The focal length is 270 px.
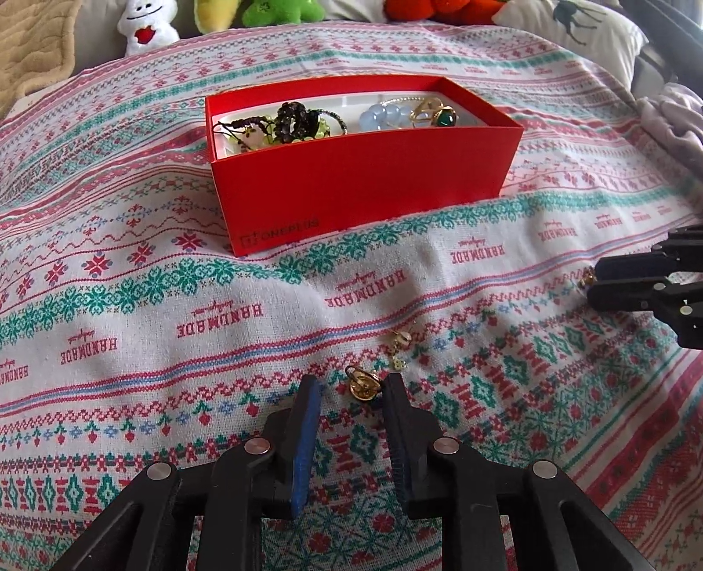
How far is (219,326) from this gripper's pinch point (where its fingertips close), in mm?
62

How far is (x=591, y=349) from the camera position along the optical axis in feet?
0.447

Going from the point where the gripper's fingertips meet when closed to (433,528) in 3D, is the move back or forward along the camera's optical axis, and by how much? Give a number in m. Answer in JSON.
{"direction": "back", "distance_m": 0.043}

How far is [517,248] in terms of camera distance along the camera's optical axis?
0.174m

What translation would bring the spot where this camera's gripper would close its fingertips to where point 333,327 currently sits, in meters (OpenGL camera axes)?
(-0.008, 0.021, -0.009)

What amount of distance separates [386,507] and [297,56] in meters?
0.444

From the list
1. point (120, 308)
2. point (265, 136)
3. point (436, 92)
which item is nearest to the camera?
point (120, 308)

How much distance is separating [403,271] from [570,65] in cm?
55.5

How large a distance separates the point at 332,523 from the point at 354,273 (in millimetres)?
112

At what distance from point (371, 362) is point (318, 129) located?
0.404 ft

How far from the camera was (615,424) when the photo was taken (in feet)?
0.355

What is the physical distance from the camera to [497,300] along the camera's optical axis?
0.495 ft

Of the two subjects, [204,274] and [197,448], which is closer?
[197,448]

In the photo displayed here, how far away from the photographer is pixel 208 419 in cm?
11.1

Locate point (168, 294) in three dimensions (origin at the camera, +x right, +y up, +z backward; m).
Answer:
(-0.086, 0.000, -0.135)

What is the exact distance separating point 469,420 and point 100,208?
24.2cm

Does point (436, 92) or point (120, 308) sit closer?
point (120, 308)

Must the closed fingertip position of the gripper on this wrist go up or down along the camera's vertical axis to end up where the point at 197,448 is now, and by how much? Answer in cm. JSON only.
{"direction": "down", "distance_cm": 2.4}

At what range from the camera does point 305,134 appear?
0.155m

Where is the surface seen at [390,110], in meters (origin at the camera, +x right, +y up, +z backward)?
(0.026, 0.123, -0.188)

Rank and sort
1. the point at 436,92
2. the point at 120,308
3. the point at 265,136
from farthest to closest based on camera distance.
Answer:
1. the point at 436,92
2. the point at 265,136
3. the point at 120,308

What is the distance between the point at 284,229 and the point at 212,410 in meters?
0.094

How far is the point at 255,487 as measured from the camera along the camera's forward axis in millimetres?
65

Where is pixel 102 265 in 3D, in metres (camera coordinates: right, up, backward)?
(-0.135, 0.016, -0.136)

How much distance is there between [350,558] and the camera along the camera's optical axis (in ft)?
0.269

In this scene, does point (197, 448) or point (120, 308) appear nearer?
point (197, 448)

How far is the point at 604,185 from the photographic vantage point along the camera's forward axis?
22.7 centimetres
